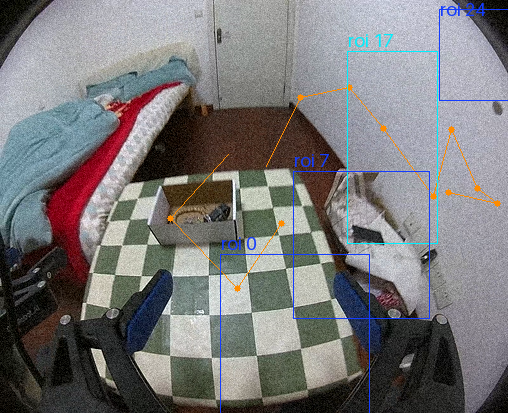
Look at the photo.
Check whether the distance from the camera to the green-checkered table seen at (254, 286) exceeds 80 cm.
No.

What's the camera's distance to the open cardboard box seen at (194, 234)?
38.8 cm.

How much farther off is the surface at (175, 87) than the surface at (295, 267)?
98.0 cm.

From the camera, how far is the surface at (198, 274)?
37.0 cm.

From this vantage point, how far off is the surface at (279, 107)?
221.9 cm.

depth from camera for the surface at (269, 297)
34.2 cm.

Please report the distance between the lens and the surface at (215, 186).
45.3 cm.

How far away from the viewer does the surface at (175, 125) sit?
188.9 cm.

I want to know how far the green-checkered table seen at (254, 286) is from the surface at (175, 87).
176.2 cm.

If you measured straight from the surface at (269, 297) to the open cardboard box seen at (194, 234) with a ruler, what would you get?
19.5 cm.

